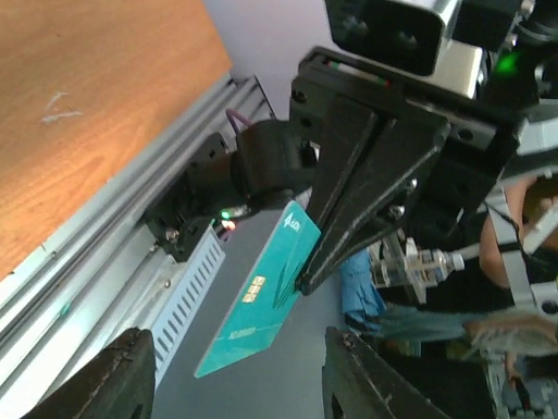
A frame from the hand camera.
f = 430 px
**if the hand moves 20 mm straight ahead, does it still fall short of the teal credit card at (267, 297)
Answer in JSON.**
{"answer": true}

**How far left/right must the TCP travel to sit in line with the teal credit card at (267, 297)? Give it in mm. Answer in JSON. Positive means right.**
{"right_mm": 9}

